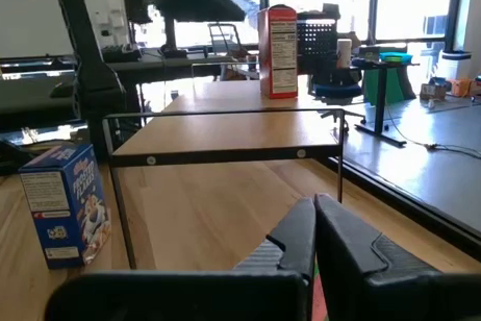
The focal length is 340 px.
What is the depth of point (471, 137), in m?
3.296
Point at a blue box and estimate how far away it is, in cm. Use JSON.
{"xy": [61, 180], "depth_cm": 33.3}
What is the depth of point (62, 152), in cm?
36.4
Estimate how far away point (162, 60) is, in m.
1.121
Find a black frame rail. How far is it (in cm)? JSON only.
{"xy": [244, 154], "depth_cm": 29.0}
